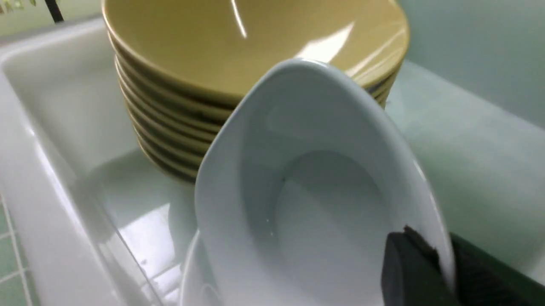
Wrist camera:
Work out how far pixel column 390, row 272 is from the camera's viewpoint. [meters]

0.098

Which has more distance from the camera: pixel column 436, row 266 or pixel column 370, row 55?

pixel column 370, row 55

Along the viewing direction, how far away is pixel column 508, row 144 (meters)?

0.420

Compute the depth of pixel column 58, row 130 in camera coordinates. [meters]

0.363

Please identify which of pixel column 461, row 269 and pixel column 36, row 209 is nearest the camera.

pixel column 461, row 269

